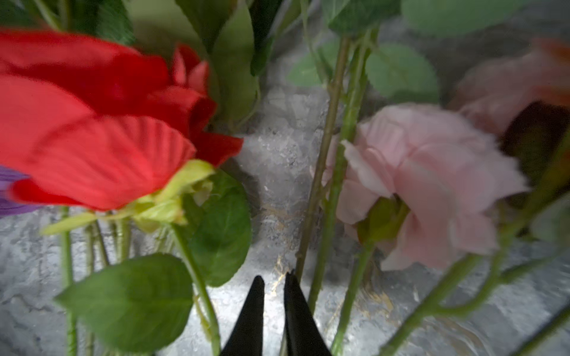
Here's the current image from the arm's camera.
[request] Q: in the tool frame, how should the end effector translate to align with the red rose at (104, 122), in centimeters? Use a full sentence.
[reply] The lateral and vertical move bringing the gripper in line with the red rose at (104, 122) is 4.5 cm left and 7.4 cm up.
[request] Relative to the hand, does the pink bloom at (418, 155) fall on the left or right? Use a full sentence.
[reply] The pink bloom at (418, 155) is positioned to the gripper's right.
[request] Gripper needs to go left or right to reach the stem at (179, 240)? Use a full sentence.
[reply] For alignment with the stem at (179, 240), the direction of travel is left.
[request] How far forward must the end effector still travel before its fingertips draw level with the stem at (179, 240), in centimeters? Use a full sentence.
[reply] Ignoring sideways offset, the stem at (179, 240) is ahead of the fingertips along the tool axis by 0.6 cm.
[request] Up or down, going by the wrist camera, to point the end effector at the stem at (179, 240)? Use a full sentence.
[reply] To face the stem at (179, 240) head-on, the arm should shift in its camera frame up.
